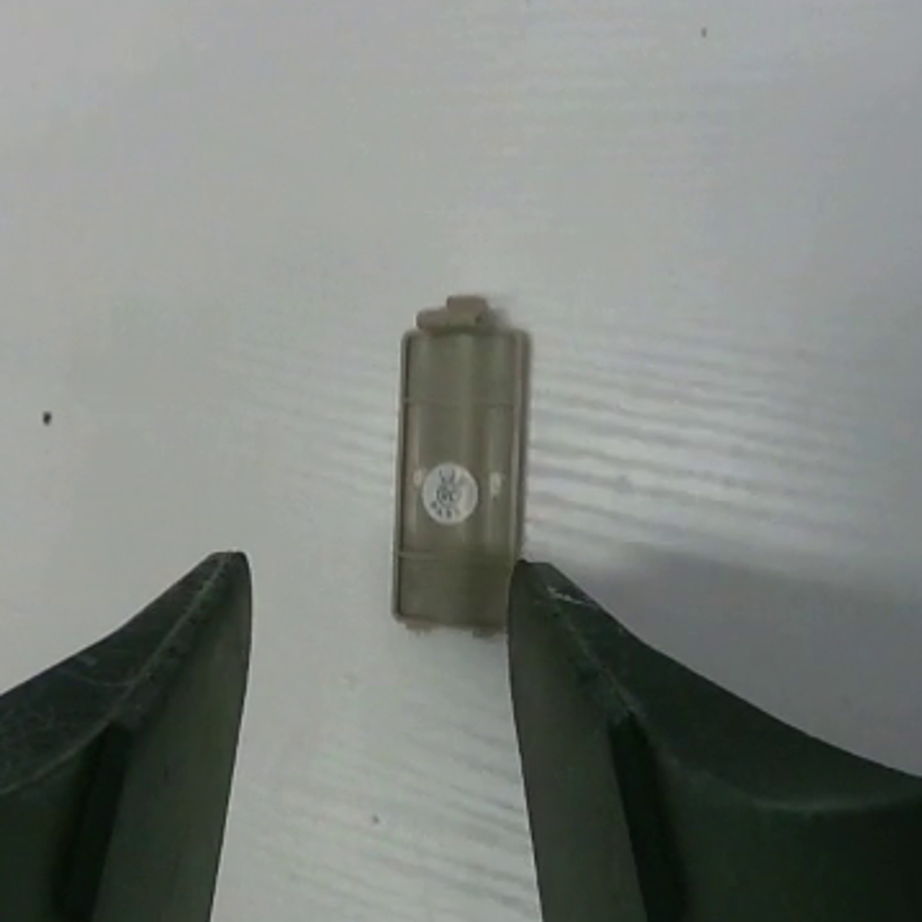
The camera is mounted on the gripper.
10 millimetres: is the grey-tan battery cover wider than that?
yes
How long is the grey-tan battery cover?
around 61 millimetres
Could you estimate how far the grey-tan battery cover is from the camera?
around 187 millimetres
